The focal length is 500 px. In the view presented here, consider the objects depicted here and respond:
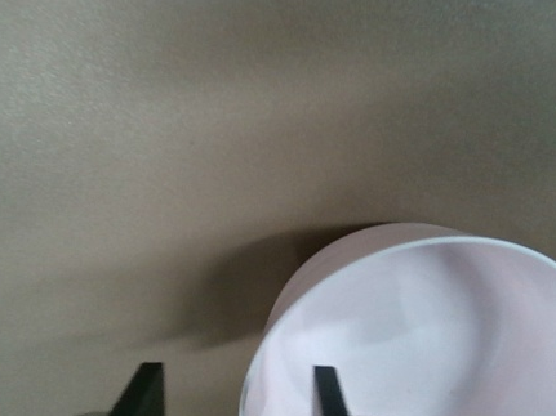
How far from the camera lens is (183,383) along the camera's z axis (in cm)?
19.1

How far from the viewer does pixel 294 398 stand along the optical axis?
182 mm

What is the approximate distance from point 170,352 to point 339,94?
0.368ft

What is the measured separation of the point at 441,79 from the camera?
16.7 centimetres

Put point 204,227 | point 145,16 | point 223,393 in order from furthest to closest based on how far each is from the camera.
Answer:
point 223,393, point 204,227, point 145,16

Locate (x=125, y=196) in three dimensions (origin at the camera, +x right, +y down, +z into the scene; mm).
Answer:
(-52, -4, 168)

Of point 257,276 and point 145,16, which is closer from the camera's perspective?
point 145,16

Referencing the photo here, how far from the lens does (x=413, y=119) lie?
17.0 centimetres

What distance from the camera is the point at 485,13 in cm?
16.2

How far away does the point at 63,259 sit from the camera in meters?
0.173

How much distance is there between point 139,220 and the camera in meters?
0.171

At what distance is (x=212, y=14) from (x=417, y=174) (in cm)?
8.6

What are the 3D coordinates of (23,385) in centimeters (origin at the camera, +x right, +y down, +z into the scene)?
(-9.7, 6.8, 18.5)

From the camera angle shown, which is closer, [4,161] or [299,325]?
[4,161]

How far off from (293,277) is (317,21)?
0.280 ft

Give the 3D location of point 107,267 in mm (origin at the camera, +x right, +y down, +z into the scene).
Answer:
(-60, 21, 175)

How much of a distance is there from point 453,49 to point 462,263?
0.245 ft

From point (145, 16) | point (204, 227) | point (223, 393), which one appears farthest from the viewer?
point (223, 393)

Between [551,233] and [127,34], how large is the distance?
165 mm

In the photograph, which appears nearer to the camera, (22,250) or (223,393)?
(22,250)

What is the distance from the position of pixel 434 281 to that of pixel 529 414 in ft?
0.186

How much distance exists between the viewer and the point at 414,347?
19.0 cm

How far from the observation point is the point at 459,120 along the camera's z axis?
0.171 m
